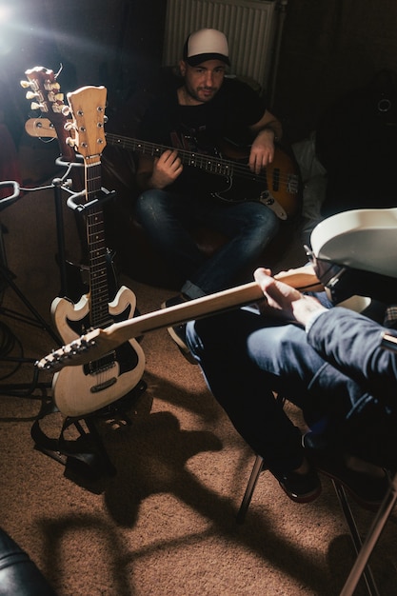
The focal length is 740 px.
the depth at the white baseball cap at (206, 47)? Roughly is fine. approximately 286 cm
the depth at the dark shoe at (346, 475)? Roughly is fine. approximately 194 cm
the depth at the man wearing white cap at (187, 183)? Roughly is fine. approximately 291 cm
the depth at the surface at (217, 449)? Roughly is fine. approximately 237 cm
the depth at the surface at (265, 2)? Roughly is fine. approximately 366 cm
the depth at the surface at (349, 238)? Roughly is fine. approximately 175 cm
